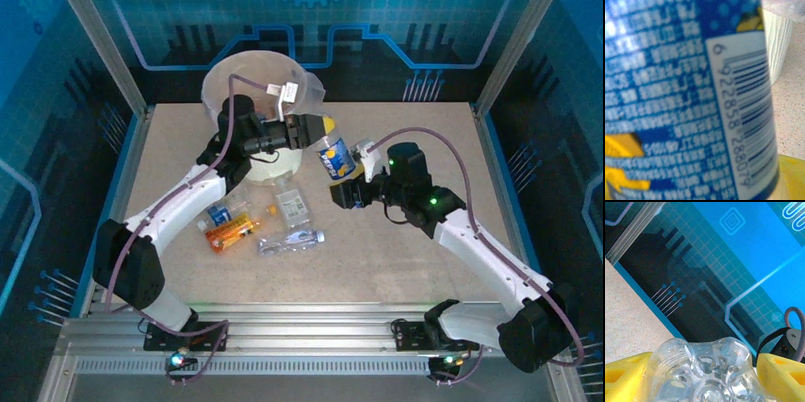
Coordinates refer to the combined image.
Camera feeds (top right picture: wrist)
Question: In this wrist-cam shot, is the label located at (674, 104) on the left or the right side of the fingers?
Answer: My answer: left.

